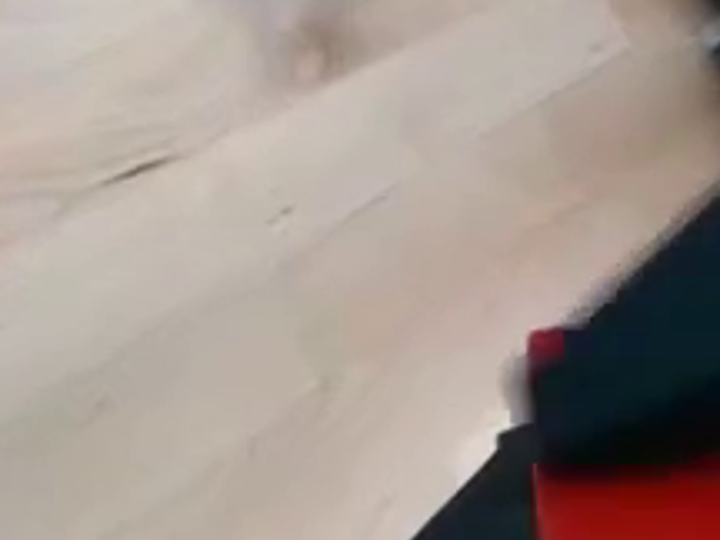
Depth reading at the spot at pixel (558, 178)?
a) 46.4 centimetres
b) 22.7 centimetres
c) 5.4 centimetres
d) 11.1 centimetres

a

How long would a straight line from the spot at pixel (525, 335) to the spot at pixel (481, 191) be?
a) 12.3 centimetres
b) 3.1 centimetres
c) 1.6 centimetres
d) 6.2 centimetres

d

Need the farther of the spot at pixel (661, 141) and the spot at pixel (45, 271) from the camera.
a) the spot at pixel (661, 141)
b) the spot at pixel (45, 271)

a

Range to the spot at pixel (481, 191)?
a) 82.4 centimetres
b) 44.8 centimetres

b

Report the depth value at the spot at pixel (341, 258).
a) 41.9 centimetres
b) 129.9 centimetres
c) 73.8 centimetres
d) 228.8 centimetres

a

From where this photo was taken, how far away is the spot at pixel (525, 335)?
a) 43.8 centimetres
b) 84.2 centimetres
c) 161.7 centimetres

a

